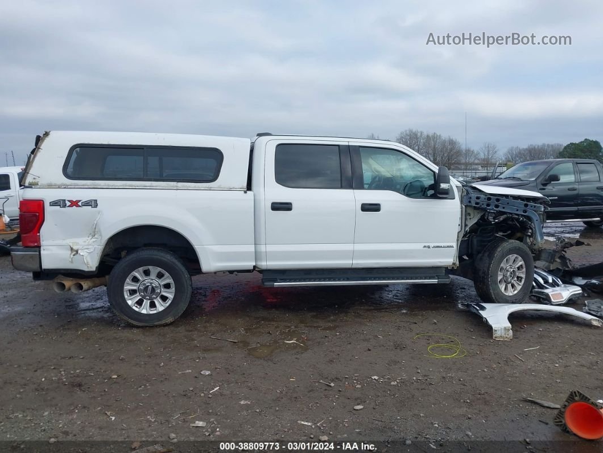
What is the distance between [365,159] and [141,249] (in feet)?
8.71

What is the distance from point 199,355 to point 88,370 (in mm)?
935

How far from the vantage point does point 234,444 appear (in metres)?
3.03

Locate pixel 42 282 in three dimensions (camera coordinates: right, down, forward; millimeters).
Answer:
(-3852, 830, 7160)

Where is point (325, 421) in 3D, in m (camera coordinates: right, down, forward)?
(0.17, 1.33, 3.29)

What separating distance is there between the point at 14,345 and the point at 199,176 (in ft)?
7.98

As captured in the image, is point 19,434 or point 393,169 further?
point 393,169

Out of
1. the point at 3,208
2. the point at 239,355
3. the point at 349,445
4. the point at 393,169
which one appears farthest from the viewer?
the point at 3,208

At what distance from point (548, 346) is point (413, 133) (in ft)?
55.0

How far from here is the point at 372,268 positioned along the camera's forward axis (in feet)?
18.2

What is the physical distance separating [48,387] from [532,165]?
11.5 m

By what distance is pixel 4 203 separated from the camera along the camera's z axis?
13422 mm

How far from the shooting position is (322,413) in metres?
3.40

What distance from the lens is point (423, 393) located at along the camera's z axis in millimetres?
3707

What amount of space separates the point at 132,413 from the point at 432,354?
264 cm

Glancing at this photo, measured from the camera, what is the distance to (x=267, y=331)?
198 inches

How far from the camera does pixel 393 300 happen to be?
628 cm

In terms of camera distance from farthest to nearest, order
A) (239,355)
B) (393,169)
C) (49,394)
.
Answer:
(393,169) → (239,355) → (49,394)

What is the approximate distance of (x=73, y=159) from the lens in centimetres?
486

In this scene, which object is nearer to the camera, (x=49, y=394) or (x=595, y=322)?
(x=49, y=394)

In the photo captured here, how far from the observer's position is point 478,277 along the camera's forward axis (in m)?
5.81

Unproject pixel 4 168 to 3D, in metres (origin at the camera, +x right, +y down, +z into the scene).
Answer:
(-8.69, -1.70, 14.08)
